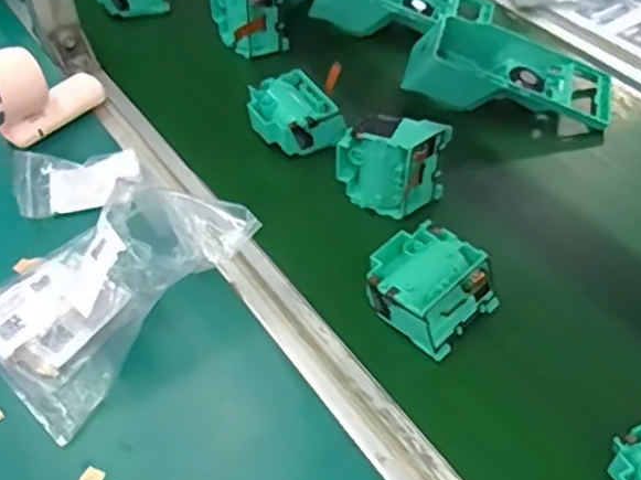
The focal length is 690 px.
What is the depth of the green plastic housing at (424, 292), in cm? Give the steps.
Endpoints: (388, 240), (469, 323)
Actual size ~ 8.4 cm
Size in the image = sqrt((469 - 388)**2 + (323 - 240)**2) = 116 px
Distance = focal length * actual size / size in the image = 690 * 8.4 / 116 = 50.0 cm
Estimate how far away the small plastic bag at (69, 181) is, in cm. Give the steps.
Endpoints: (12, 177), (141, 175)
Actual size ~ 11.1 cm
Size in the image = sqrt((141 - 12)**2 + (177 - 175)**2) = 129 px
Distance = focal length * actual size / size in the image = 690 * 11.1 / 129 = 59.4 cm
